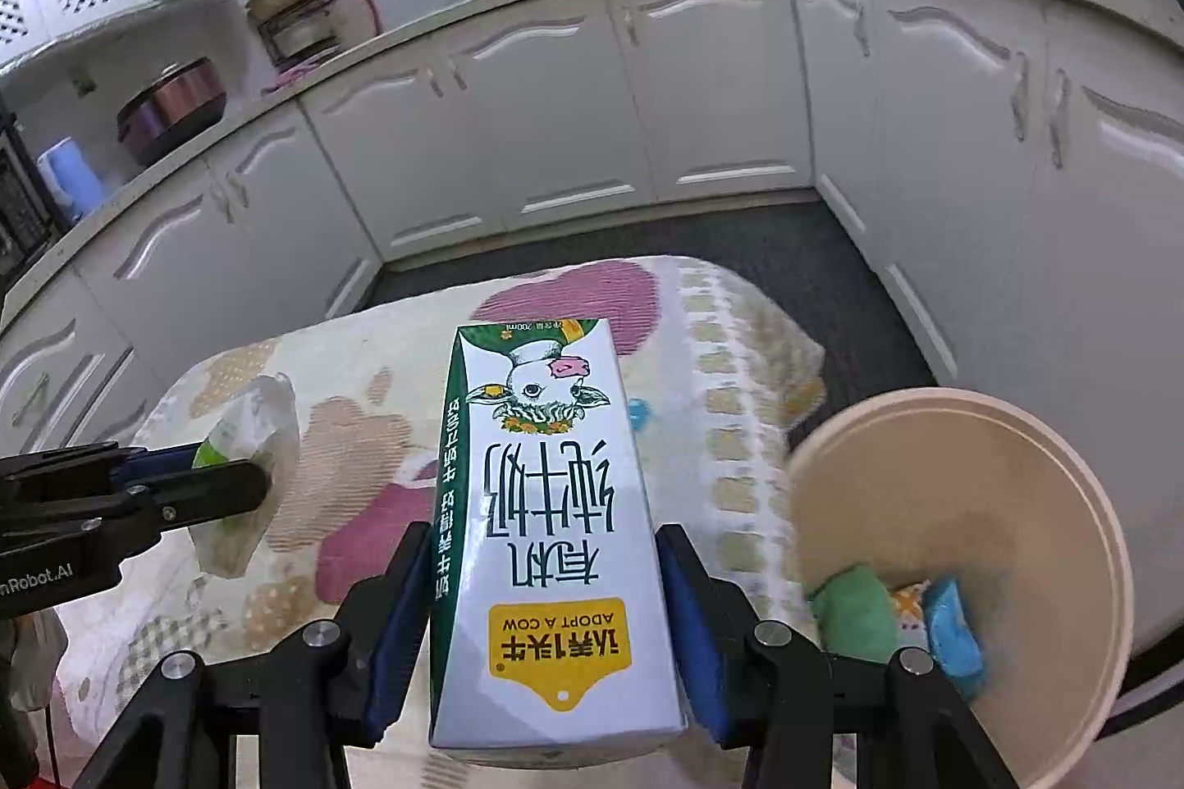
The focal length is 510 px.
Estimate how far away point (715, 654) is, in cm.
7.3
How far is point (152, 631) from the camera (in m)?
0.24
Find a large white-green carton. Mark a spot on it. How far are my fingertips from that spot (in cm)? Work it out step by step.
Where the fingertips would meet: pixel (541, 548), depth ~ 12.9 cm
Large white-green carton: pixel (552, 653), depth ~ 8.7 cm
Forward = object depth - fingertip depth = 8.7 - 12.9 = -4.2 cm
Right of the fingertips ~ 0.2 cm
Down from the fingertips ~ 0.9 cm
Straight-line distance = sqrt(forward**2 + right**2 + down**2) = sqrt((-4.2)**2 + 0.2**2 + 0.9**2) = 4.3 cm
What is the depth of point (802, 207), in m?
1.21
